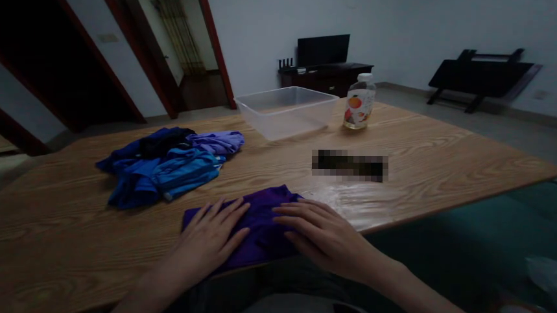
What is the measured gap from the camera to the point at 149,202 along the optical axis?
1.501 feet

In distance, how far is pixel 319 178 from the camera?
1.676 feet

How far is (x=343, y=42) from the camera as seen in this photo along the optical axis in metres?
2.423

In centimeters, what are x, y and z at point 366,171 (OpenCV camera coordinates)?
(19.9, 4.3, 46.6)

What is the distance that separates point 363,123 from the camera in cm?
70.9

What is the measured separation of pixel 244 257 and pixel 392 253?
528mm

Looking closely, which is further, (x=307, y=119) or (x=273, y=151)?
(x=307, y=119)

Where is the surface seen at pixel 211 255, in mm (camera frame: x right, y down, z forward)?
(-95, 184, 297)

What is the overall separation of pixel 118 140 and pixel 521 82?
3031 millimetres

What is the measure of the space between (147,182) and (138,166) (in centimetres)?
6.0

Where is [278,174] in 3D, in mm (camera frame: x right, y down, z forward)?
(0, 61, 525)

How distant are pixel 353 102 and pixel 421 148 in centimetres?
26.6

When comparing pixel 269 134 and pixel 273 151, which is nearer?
pixel 273 151

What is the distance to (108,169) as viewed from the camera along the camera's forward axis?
0.584 metres

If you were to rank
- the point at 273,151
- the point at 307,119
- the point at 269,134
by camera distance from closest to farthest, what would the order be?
the point at 273,151 → the point at 269,134 → the point at 307,119

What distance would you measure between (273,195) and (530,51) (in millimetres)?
2725

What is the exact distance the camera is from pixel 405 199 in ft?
1.445

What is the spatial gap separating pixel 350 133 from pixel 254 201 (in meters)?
0.463

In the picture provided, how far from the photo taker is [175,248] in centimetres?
30.2

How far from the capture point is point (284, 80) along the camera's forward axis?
8.290 feet

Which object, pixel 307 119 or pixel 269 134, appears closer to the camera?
pixel 269 134

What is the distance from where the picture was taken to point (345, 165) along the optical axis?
56.1cm

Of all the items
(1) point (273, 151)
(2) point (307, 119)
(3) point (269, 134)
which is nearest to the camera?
(1) point (273, 151)
